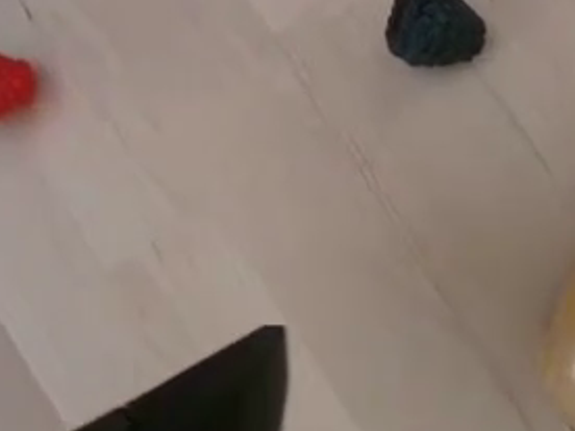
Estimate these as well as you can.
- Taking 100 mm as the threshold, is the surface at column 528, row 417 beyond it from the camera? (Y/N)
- Y
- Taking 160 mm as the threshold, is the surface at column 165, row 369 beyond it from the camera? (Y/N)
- Y
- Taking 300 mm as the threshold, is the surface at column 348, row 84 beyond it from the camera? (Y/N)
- N
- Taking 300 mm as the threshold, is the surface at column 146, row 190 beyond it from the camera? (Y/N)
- N
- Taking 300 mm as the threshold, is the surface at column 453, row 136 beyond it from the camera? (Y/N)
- N
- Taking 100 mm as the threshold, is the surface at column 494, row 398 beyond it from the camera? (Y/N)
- Y
